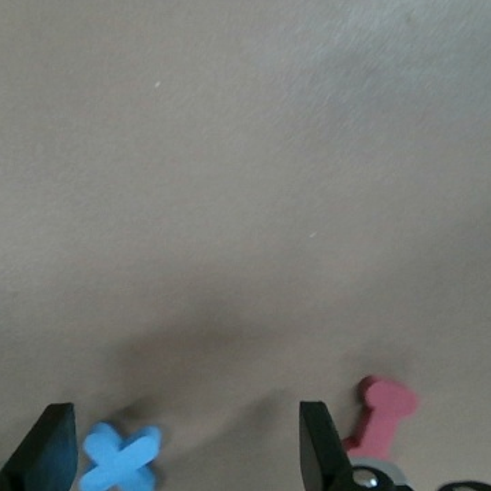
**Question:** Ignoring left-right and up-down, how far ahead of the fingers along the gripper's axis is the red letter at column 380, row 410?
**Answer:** 0.009 m

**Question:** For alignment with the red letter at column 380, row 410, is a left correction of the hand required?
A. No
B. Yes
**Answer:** A. No

